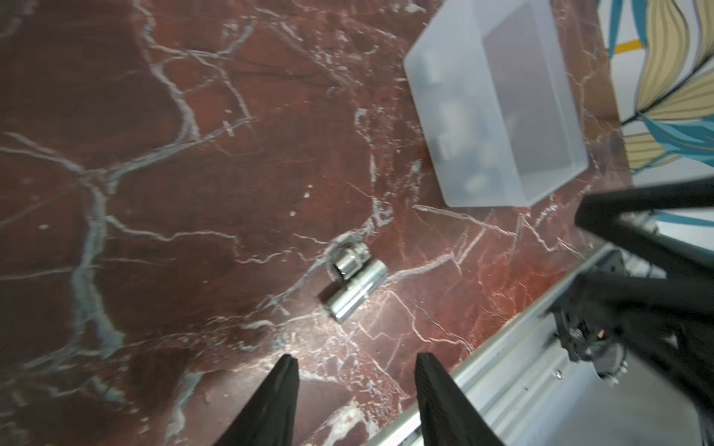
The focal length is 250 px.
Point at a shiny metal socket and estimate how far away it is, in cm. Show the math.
Pixel: (368, 279)
Edges: (332, 314), (383, 263)
Span in pixels = sqrt((383 - 332)^2 + (314 - 263)^2) = 72 px
True span ≈ 4.8 cm
Depth = focal length * true span / span in pixels = 250 * 4.8 / 72 = 16.7 cm
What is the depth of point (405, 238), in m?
0.208
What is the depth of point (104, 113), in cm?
12.6
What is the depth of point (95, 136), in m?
0.124
